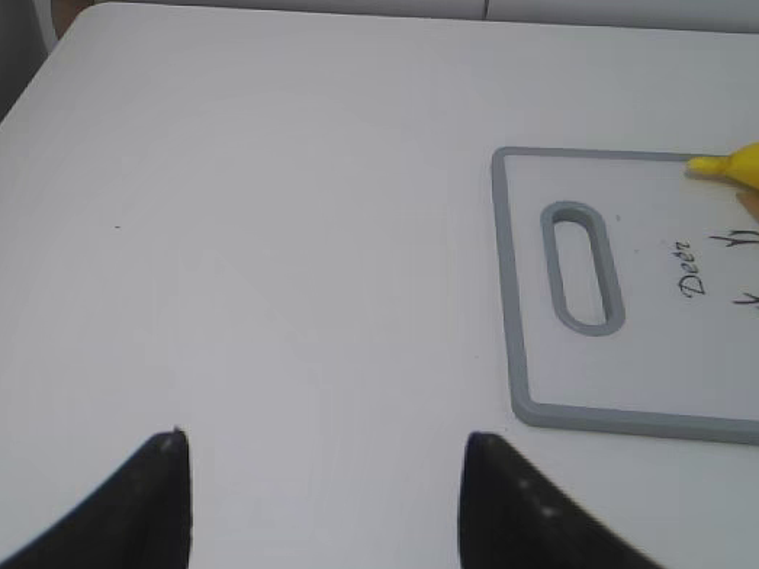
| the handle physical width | 0.042 m |
